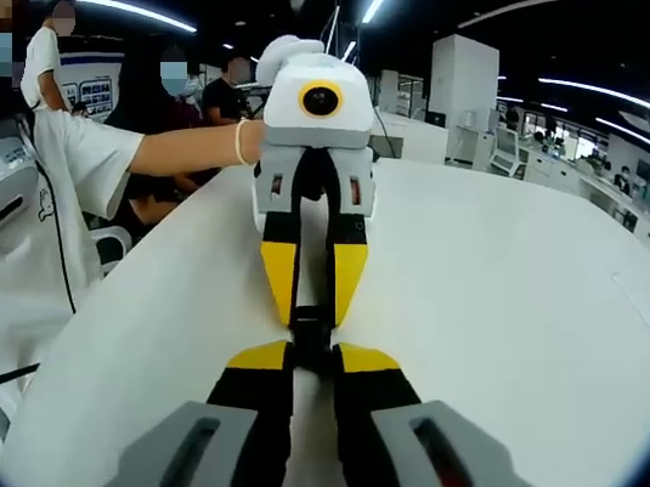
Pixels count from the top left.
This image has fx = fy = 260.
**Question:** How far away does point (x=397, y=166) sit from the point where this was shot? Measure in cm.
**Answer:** Approx. 49.4 centimeters

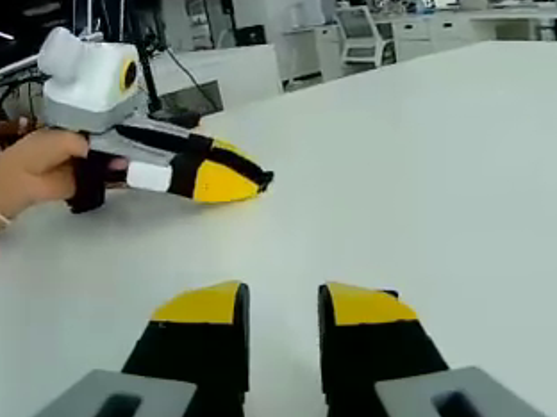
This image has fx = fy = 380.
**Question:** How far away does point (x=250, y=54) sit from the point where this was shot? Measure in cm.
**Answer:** Approx. 196.8 centimeters

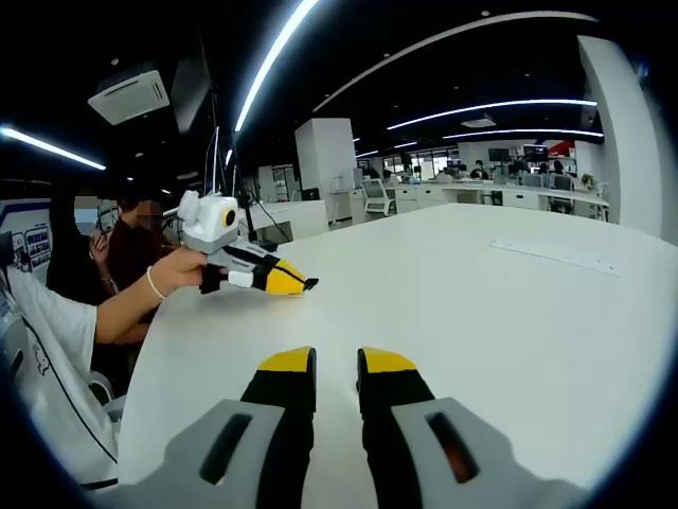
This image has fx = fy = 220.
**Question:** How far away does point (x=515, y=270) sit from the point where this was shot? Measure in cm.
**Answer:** Approx. 26.5 centimeters

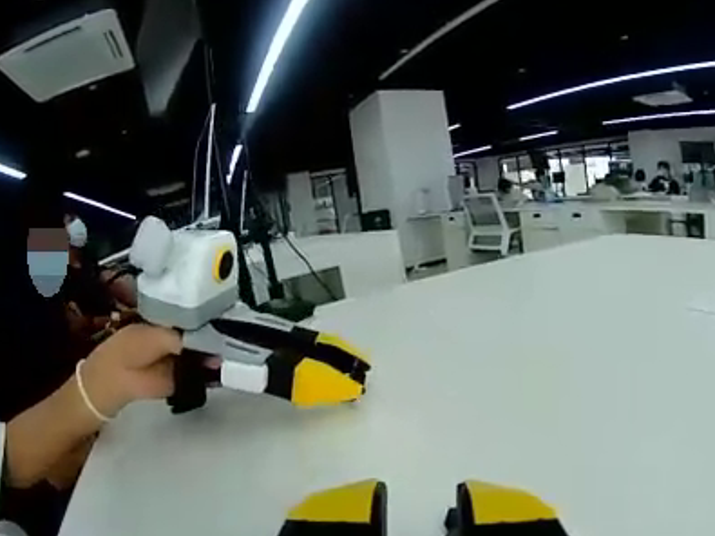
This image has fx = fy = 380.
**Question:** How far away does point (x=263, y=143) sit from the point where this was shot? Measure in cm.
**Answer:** Approx. 561.1 centimeters

